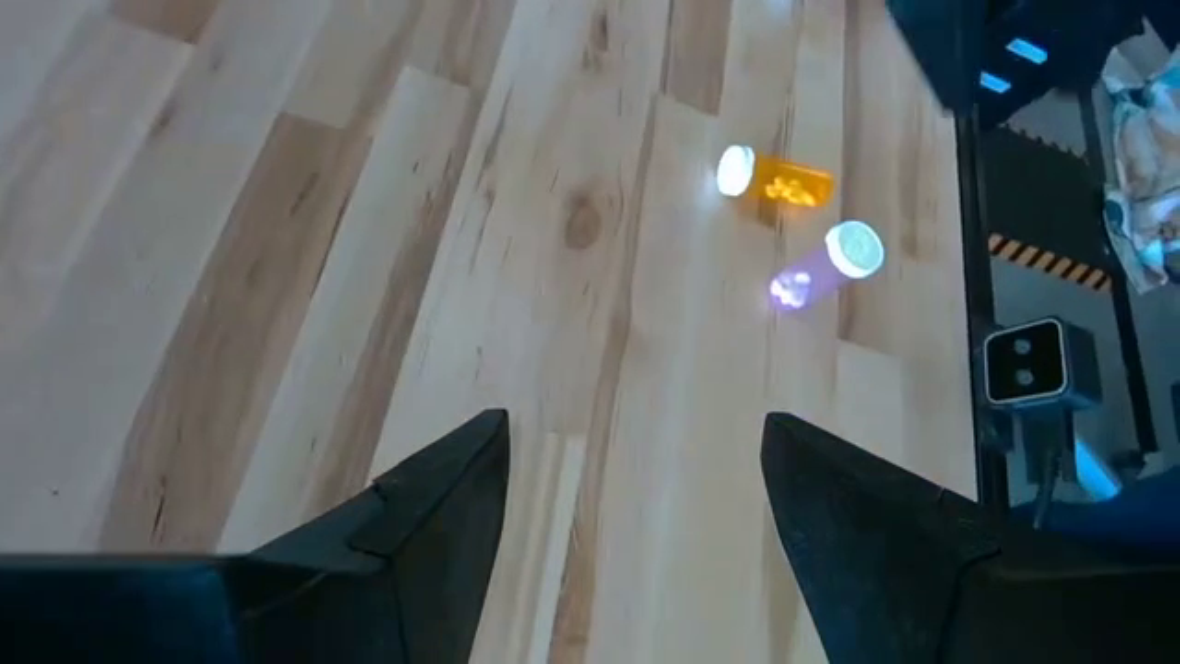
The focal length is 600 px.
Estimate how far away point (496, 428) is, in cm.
9.6
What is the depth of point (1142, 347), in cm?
174.3
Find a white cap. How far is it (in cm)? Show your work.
Position in the image: (854, 240)
Edge pixels: (843, 224), (868, 275)
Size in pixels = sqrt((868 - 843)**2 + (275 - 224)**2) = 57 px
True size ~ 2.7 cm
Distance from the camera = focal length * true size / size in pixels = 600 * 2.7 / 57 = 28.4 cm
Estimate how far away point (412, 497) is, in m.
0.071
